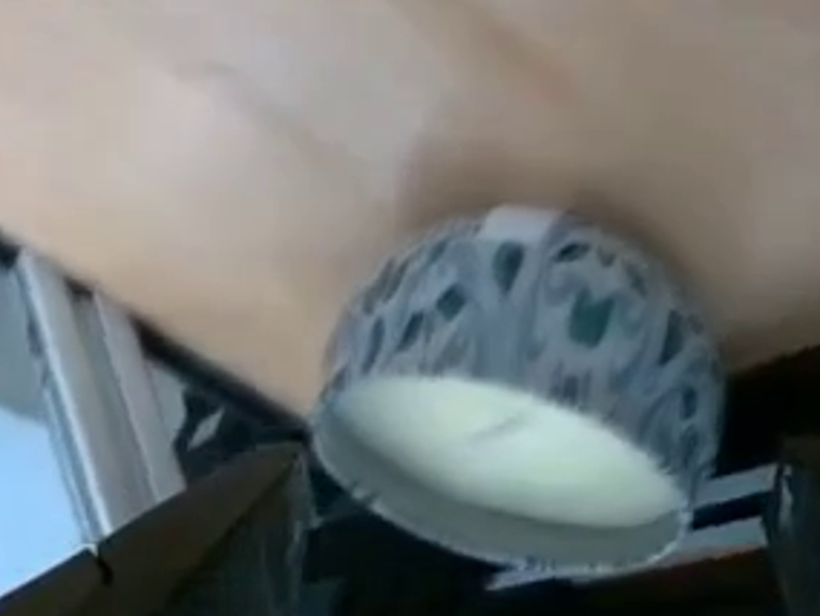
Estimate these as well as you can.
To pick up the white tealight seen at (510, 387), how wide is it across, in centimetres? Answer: 5.5 centimetres
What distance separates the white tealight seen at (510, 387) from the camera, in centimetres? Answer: 11.4 centimetres
